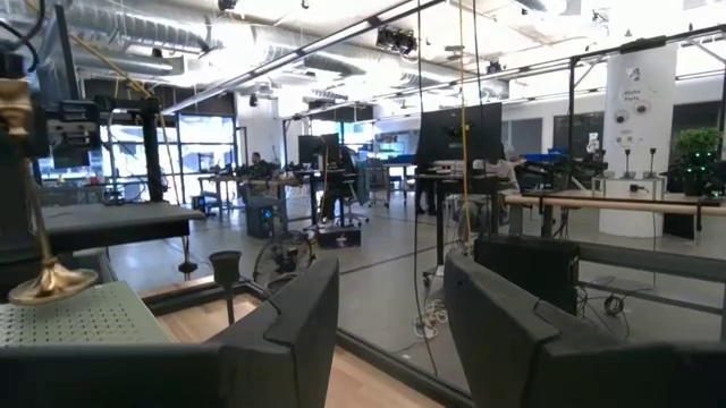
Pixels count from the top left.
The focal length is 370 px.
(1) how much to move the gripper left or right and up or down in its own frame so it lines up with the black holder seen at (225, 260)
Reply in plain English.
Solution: It's 0.14 metres to the left and 0.12 metres down.
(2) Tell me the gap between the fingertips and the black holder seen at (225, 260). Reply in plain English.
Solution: It's 0.28 metres.
